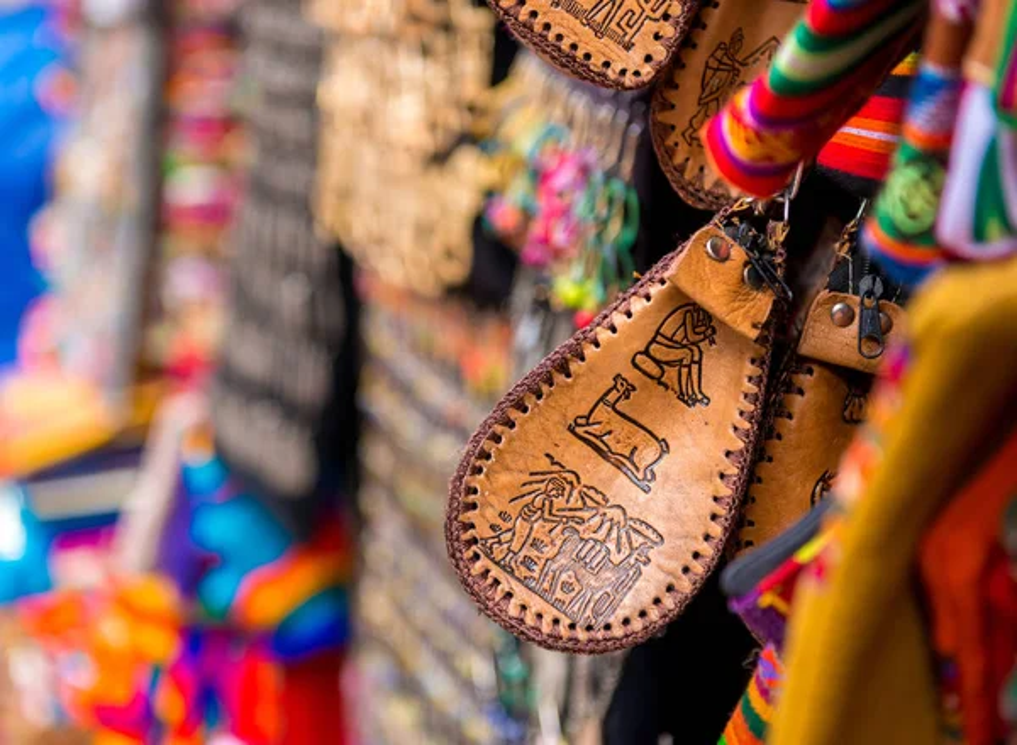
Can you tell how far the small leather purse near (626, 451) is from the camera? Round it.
47 cm
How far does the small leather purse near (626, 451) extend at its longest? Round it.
12 cm
